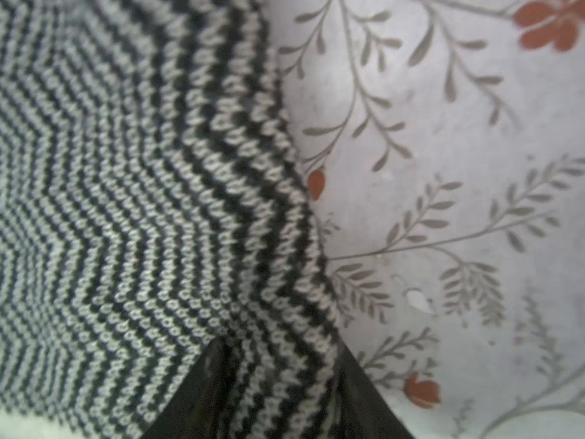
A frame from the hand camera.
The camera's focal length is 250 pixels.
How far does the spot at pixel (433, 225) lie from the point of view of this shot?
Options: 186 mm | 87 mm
87 mm
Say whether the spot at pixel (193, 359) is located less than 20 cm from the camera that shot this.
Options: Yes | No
Yes
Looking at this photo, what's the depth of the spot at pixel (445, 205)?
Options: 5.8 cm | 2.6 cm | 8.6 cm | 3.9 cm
8.6 cm
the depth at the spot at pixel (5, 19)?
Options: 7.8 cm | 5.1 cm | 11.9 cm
7.8 cm
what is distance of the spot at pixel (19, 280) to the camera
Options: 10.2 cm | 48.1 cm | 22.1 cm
10.2 cm
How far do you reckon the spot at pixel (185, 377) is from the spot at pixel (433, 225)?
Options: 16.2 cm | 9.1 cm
9.1 cm
